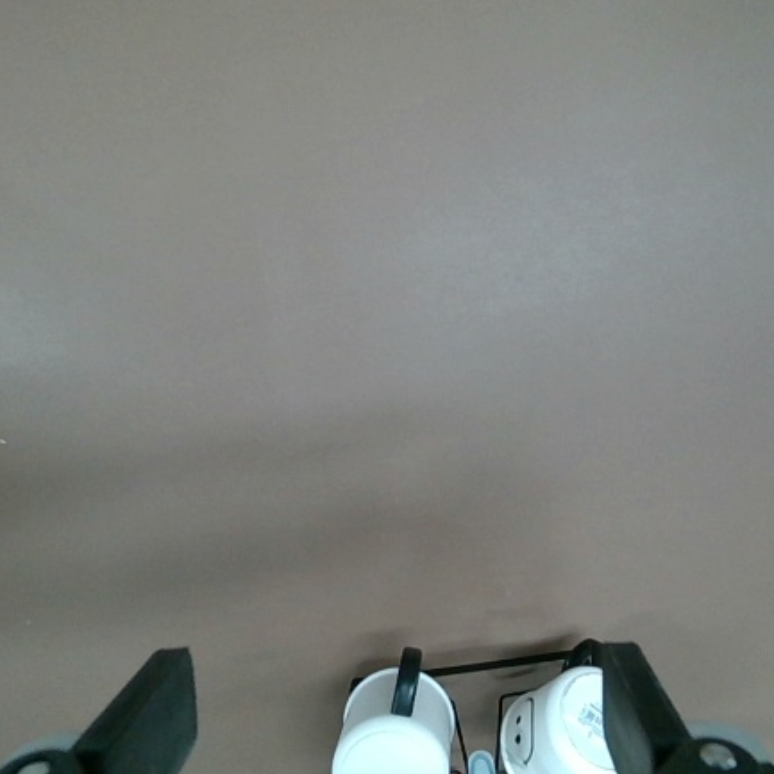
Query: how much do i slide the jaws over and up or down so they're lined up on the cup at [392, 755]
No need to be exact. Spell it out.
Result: left by two centimetres, then down by twenty-three centimetres
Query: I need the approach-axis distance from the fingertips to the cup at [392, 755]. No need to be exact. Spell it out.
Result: thirty-one centimetres
